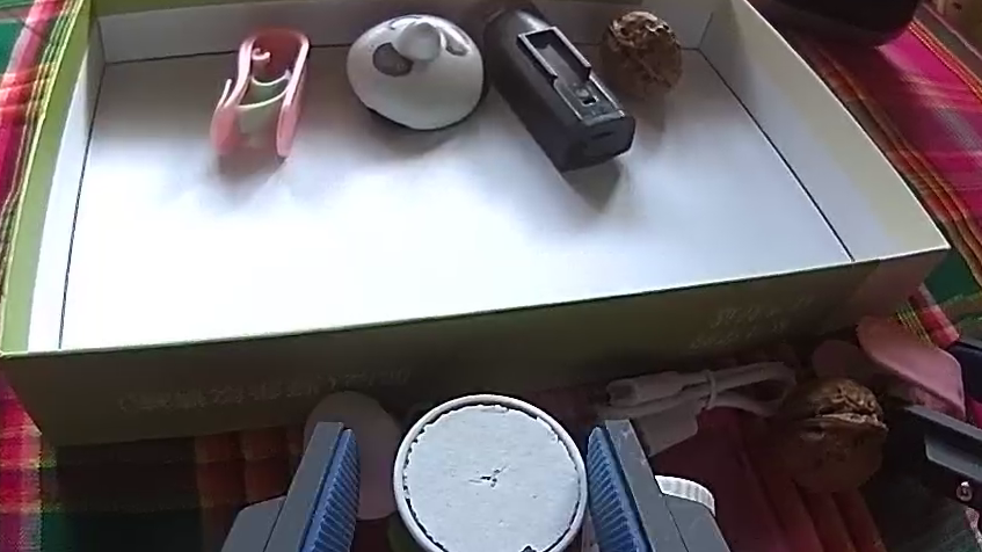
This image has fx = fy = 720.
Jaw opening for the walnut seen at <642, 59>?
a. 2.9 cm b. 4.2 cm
a
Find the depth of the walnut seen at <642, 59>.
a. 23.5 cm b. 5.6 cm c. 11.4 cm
a
